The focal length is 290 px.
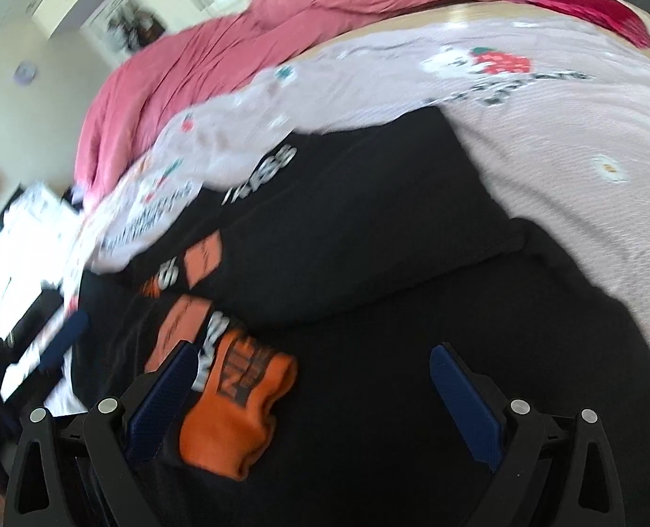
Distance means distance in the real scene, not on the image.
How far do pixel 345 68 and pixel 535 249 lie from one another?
1.443 feet

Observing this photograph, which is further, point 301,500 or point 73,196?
point 73,196

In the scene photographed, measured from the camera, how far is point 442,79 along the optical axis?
0.937 feet

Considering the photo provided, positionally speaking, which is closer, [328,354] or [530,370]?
[530,370]

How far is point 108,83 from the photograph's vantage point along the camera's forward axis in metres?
0.592

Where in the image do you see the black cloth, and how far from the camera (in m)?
(411, 426), 0.112 m

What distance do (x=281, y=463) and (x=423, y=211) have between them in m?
0.170

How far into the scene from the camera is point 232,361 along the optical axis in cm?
15.6

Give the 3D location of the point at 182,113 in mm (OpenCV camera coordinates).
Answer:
(-382, -408, 635)

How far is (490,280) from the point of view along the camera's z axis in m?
0.134

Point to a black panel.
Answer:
[354, 220]

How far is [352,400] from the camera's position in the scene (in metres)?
0.131

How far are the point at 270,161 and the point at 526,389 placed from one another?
0.292 meters

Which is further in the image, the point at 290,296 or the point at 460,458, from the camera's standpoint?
the point at 290,296

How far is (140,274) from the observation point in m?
0.288

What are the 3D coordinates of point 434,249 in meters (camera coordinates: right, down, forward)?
(0.063, -0.008, 0.160)

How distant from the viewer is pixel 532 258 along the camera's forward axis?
5.10 inches

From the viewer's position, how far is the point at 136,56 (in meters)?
0.614

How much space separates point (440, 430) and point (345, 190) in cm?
17.9
